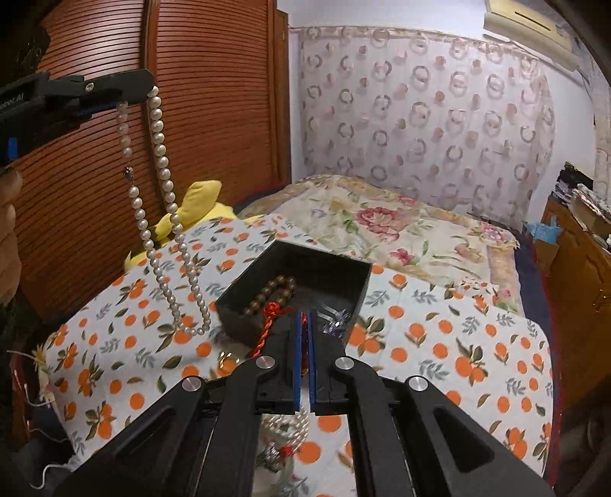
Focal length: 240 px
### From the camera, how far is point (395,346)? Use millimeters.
235mm

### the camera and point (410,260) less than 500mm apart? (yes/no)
No

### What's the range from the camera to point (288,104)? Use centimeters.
180.4cm

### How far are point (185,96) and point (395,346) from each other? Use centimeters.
101.3cm

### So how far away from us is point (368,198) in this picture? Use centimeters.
126.8cm

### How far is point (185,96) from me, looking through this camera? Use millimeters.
666mm

